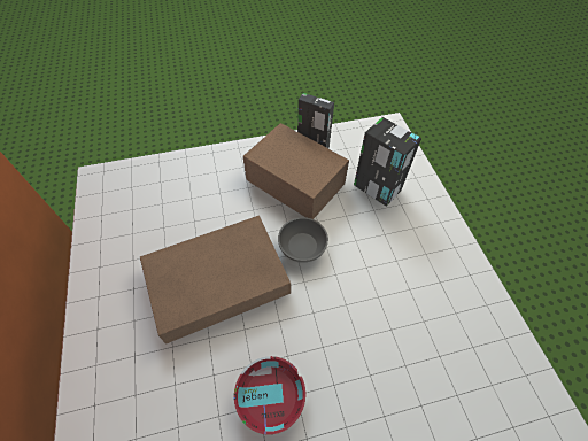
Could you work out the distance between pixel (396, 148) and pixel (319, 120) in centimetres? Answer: Around 15.8 centimeters
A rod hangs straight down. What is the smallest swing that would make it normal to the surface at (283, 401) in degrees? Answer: Around 0 degrees
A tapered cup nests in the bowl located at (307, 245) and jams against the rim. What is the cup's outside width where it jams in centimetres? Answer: Around 8.0 centimeters
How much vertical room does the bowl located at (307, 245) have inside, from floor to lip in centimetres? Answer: Around 2.4 centimeters
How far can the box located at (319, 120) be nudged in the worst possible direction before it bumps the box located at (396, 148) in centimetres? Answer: Around 7.8 centimeters
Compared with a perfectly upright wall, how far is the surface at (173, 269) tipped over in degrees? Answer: Around 90 degrees
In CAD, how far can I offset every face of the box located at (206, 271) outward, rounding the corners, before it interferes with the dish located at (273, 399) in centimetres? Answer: Around 8.3 centimeters
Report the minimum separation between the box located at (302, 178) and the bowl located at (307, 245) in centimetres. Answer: Around 1.4 centimeters
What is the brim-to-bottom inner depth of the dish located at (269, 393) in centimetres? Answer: Around 2.2 centimeters
